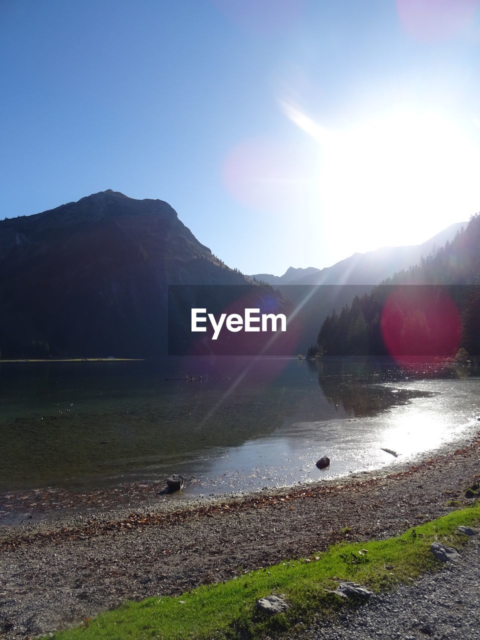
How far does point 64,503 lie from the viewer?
2383 cm

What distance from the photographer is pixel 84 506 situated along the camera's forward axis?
2322 centimetres

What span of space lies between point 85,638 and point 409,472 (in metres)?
22.3

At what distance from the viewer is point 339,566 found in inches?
448

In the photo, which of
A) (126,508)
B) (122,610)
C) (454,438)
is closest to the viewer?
(122,610)

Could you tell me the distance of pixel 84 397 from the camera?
73.3 meters

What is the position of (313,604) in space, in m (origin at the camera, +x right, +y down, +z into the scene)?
(1.66, 6.42, 9.40)

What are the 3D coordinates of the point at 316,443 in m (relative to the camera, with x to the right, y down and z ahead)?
(6.79, 10.95, 36.88)

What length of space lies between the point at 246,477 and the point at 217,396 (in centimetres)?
4435

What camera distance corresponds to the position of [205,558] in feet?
47.6

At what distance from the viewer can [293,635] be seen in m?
8.66

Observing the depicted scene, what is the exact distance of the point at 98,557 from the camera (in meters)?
15.5

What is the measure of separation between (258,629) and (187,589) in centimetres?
394

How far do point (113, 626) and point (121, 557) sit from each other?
557 centimetres

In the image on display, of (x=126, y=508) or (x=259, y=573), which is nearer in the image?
(x=259, y=573)

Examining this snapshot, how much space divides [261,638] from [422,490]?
50.2ft

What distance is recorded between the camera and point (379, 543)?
1308cm

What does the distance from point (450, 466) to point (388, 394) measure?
43.6 m

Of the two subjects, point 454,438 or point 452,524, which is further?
point 454,438

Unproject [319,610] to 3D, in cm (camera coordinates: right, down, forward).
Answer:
(177, 646, 927)

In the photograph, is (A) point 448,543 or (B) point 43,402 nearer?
(A) point 448,543

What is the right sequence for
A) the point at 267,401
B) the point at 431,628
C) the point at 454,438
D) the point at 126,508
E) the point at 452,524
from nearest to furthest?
1. the point at 431,628
2. the point at 452,524
3. the point at 126,508
4. the point at 454,438
5. the point at 267,401

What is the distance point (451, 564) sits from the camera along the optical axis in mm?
11016
